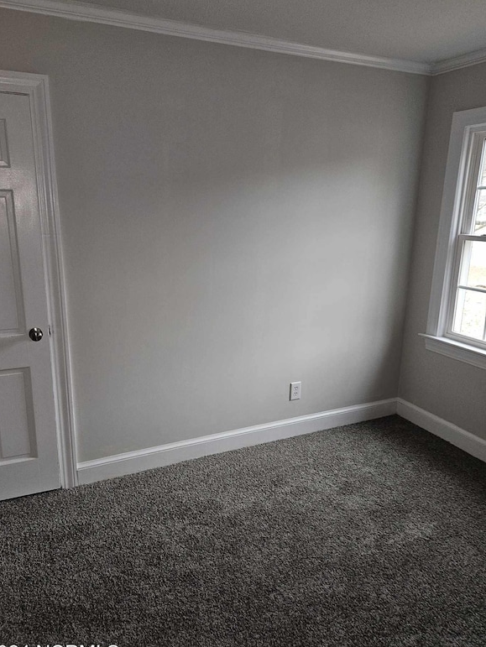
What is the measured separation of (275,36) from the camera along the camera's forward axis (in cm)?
277

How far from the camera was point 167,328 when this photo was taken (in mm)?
2927

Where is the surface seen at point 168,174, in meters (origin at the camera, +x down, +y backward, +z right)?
(-0.83, -2.73, -0.42)

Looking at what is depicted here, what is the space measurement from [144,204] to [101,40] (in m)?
0.81

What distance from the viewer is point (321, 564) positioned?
224 cm

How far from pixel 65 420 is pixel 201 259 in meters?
1.21

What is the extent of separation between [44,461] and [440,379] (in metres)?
2.66

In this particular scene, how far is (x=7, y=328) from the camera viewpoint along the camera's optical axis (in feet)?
8.20

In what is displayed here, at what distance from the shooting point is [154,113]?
2.63 meters

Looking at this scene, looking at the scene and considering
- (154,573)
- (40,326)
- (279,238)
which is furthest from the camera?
(279,238)

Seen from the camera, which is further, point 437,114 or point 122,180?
point 437,114

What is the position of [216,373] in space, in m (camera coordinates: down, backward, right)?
(0.32, -3.15, -0.17)

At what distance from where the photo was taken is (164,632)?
186cm

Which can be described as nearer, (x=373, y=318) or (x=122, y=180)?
(x=122, y=180)

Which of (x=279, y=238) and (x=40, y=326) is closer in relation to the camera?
(x=40, y=326)

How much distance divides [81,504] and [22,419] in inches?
22.2

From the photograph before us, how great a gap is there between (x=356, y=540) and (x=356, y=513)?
23 centimetres

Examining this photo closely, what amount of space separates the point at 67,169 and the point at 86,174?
0.31 ft

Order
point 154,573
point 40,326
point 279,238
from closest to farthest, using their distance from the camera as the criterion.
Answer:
point 154,573 < point 40,326 < point 279,238

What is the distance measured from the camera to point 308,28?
263 centimetres

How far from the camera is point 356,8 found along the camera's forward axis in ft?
7.74

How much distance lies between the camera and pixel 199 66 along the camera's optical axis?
8.84 ft

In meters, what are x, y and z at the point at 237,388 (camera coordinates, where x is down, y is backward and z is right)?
(0.43, -3.24, -0.04)
